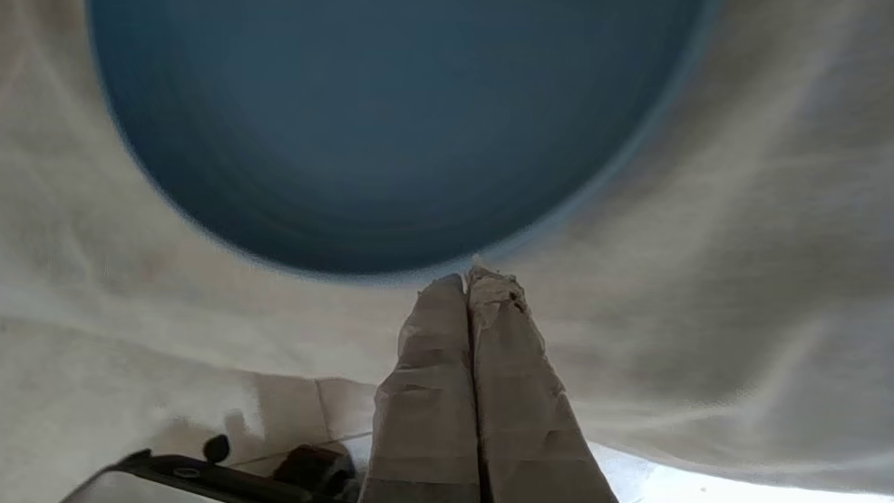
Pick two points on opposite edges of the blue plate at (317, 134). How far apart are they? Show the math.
Actual size: about 16.7 cm
Edges: (121, 134), (641, 134)
Apparent size = 641 - 121 = 520 px
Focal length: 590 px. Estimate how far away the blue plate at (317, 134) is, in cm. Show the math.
Depth = focal length * actual size / apparent size = 590 * 16.7 / 520 = 18.9 cm
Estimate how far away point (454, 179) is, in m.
0.190
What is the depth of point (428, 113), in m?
0.195
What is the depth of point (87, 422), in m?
0.788
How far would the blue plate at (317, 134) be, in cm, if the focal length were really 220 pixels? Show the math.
Depth = focal length * actual size / apparent size = 220 * 16.7 / 520 = 7.1 cm
